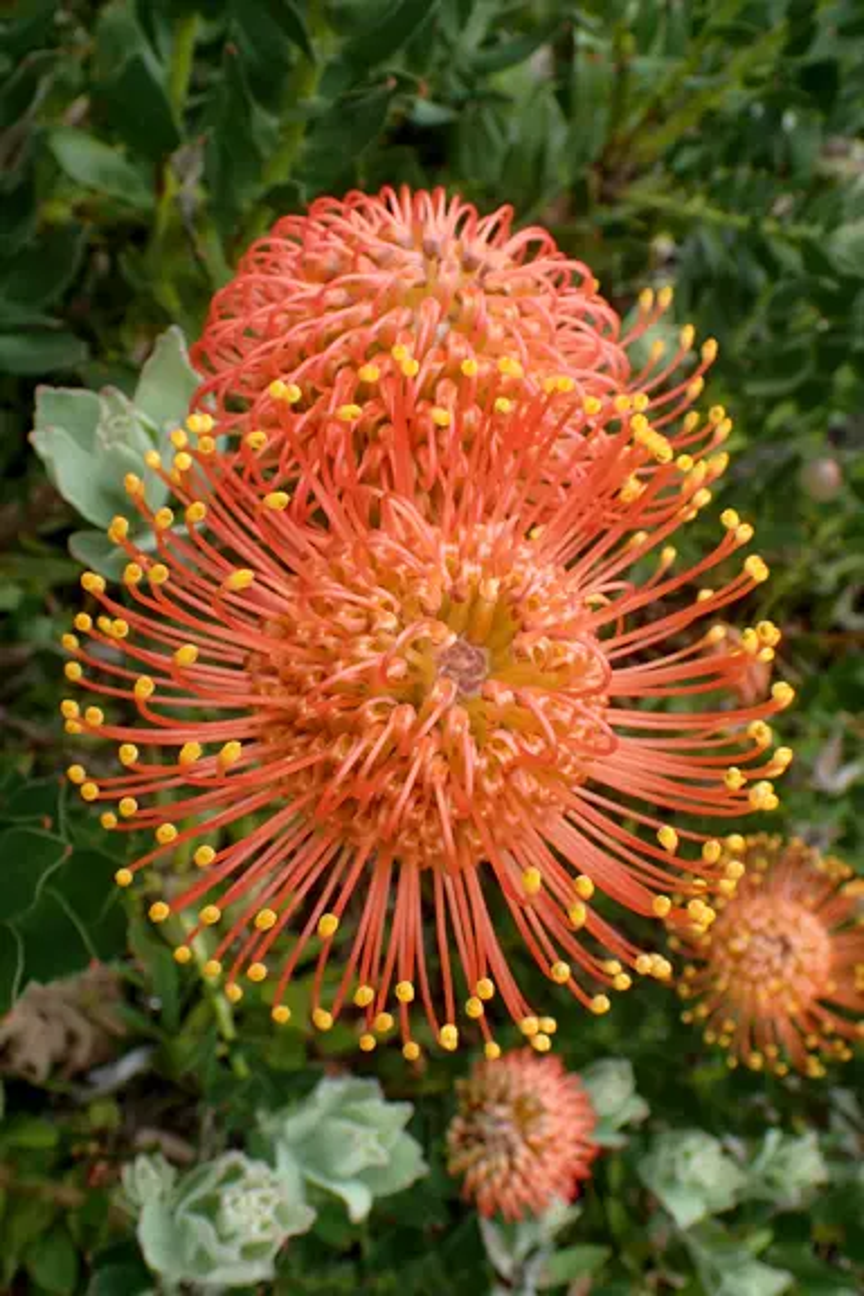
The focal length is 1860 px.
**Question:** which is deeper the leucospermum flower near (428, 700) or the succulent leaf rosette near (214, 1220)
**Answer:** the succulent leaf rosette

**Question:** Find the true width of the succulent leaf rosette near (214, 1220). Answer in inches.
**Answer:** 1.2 in

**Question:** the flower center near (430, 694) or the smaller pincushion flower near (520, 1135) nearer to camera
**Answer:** the flower center

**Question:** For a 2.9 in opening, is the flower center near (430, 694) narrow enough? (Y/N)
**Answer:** Y

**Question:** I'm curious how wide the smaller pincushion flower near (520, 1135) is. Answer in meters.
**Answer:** 0.031 m

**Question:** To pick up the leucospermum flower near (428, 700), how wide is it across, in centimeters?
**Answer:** 10.2 cm

